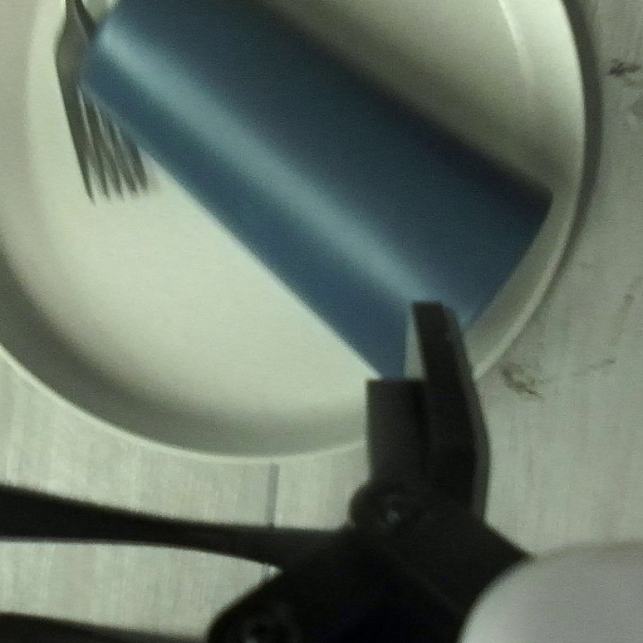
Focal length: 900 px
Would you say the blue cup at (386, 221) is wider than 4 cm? Yes.
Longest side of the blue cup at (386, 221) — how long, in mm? 149 mm end to end.
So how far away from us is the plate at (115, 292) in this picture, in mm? It's about 349 mm away.
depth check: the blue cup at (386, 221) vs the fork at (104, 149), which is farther The farther one is the fork.
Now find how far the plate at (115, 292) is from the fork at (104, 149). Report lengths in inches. Straight line: 2.2 in.
